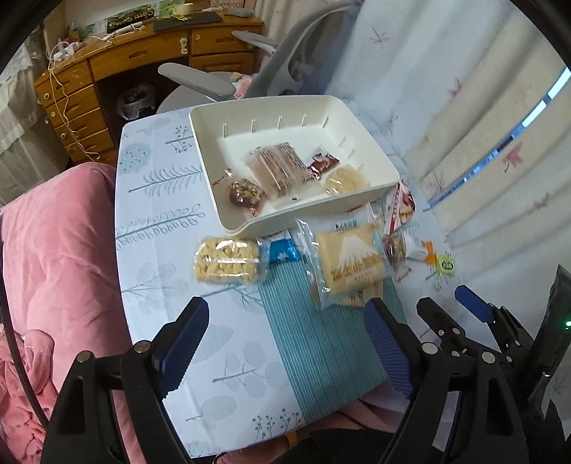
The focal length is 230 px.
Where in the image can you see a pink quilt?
(58, 248)

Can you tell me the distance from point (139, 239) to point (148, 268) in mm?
52

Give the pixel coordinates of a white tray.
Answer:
[354,134]

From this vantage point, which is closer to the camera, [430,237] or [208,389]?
[208,389]

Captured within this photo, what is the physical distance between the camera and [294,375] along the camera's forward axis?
0.921 ft

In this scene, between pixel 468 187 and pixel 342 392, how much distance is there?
0.48 m

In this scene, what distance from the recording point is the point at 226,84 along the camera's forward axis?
0.50m

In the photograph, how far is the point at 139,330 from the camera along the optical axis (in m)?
0.26

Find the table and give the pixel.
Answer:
(155, 196)

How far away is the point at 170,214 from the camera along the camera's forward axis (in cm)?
34.2

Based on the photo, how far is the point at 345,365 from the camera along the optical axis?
11.84 inches

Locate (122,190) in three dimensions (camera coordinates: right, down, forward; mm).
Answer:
(-298, -79, 339)

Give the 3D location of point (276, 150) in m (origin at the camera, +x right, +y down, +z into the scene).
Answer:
(-0.015, -0.142, 0.380)

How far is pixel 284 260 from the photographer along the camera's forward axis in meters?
0.34

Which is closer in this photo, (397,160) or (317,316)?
(317,316)

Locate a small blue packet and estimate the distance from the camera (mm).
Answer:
(281, 250), 341 mm

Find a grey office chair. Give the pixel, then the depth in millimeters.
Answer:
[285, 74], 544 millimeters

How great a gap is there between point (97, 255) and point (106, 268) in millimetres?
43

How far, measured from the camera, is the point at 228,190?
1.232ft

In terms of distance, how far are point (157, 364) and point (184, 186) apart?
36.0 cm

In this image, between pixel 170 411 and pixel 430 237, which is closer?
pixel 170 411

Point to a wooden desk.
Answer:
[136, 55]

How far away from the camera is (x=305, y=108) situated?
446 millimetres
